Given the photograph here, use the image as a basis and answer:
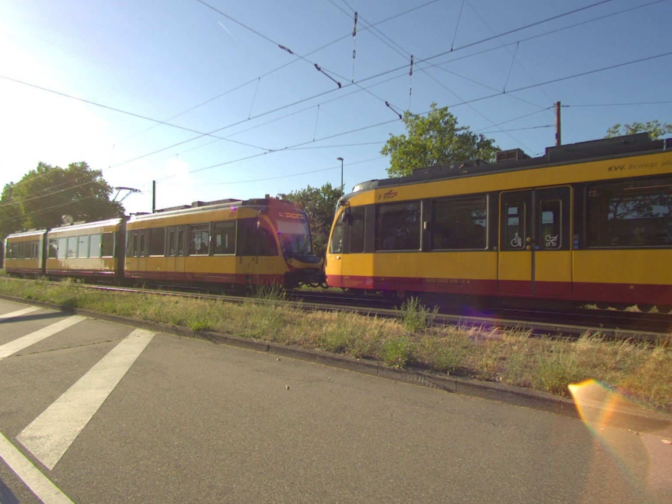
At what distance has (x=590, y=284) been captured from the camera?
9.03 m

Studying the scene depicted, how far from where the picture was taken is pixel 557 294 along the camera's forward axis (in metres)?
9.41

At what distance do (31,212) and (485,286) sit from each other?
3278 inches

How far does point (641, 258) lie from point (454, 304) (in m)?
4.06

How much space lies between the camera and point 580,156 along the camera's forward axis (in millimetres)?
9382

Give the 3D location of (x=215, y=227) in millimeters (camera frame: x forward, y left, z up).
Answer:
(17214, 4810, 959)

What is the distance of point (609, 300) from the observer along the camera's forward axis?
8.84 meters

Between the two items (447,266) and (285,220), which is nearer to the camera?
(447,266)

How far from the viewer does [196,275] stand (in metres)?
18.0

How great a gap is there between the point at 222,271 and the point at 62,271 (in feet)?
57.0

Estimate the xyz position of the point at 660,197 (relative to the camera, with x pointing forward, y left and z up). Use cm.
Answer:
(847, -617, 100)

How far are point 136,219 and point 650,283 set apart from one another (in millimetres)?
21740

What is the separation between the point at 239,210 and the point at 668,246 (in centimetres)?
1303

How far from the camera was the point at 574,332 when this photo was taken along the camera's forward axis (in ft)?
29.0

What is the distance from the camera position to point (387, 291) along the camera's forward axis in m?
12.2

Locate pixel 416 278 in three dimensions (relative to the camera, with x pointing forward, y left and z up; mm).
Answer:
(11539, -2113, -672)

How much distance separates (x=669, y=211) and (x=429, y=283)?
5.07 metres

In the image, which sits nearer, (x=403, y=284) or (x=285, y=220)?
(x=403, y=284)

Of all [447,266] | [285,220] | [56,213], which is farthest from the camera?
[56,213]

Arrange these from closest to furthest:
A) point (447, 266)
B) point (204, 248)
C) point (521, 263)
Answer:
point (521, 263), point (447, 266), point (204, 248)

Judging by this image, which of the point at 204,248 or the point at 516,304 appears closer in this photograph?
the point at 516,304

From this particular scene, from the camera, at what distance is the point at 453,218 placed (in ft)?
44.4

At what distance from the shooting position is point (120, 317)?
10262mm
